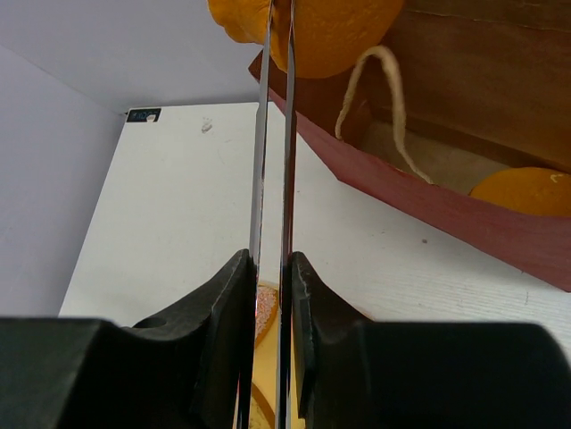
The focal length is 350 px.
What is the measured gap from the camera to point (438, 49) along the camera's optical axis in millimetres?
346

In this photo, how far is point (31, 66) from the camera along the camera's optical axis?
70.5 centimetres

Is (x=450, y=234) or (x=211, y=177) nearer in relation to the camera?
(x=450, y=234)

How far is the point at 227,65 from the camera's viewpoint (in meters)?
0.593

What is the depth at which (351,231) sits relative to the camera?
0.511 m

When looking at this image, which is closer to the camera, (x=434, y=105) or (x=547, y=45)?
(x=547, y=45)

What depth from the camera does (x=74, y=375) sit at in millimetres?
31

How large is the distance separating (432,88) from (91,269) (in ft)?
2.400

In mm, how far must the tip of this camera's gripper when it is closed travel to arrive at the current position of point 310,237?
391

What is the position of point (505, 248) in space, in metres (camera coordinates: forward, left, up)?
(0.330, -0.209, -0.028)

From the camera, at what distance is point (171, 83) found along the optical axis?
69.1cm

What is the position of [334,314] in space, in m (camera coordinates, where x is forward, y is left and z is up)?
(0.082, -0.011, -0.022)

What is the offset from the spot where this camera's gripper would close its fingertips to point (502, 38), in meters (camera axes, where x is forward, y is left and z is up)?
(0.149, -0.194, 0.172)

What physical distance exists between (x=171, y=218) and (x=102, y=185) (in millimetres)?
301

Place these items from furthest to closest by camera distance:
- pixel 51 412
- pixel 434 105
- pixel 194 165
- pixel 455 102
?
pixel 194 165
pixel 434 105
pixel 455 102
pixel 51 412

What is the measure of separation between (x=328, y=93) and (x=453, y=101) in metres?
0.144

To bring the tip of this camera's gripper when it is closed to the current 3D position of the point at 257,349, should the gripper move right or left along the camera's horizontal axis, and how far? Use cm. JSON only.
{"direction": "left", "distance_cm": 3.6}

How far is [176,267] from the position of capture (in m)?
0.643

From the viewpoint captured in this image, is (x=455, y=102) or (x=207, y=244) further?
(x=207, y=244)

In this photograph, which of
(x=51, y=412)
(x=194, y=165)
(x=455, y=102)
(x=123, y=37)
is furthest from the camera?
(x=194, y=165)

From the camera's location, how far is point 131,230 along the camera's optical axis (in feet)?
2.380

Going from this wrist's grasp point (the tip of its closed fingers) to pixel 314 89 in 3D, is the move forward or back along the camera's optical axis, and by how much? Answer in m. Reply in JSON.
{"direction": "forward", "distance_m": 0.241}

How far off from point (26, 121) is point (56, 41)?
0.614 feet

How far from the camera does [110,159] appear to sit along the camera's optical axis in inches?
34.23

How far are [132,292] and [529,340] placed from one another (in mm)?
729

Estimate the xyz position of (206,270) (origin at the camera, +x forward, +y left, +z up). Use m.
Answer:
(0.610, 0.138, -0.088)

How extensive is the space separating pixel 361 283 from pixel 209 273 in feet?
0.875
